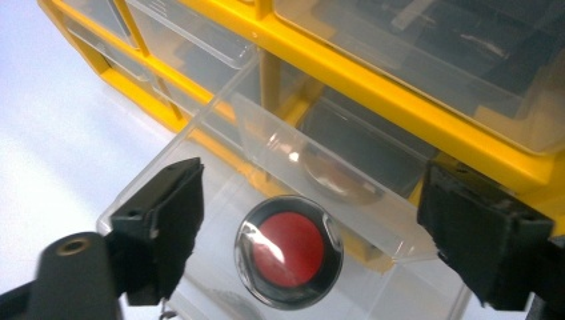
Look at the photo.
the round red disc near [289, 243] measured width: 4 centimeters
